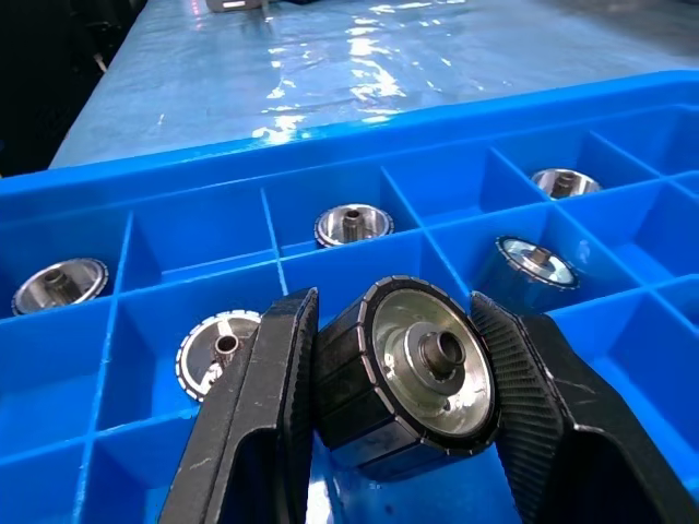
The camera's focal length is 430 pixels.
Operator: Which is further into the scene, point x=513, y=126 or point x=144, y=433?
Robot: point x=513, y=126
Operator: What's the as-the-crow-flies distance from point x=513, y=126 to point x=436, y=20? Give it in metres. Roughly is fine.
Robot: about 0.39m
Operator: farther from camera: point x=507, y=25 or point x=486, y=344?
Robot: point x=507, y=25
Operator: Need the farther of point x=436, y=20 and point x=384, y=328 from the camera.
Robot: point x=436, y=20
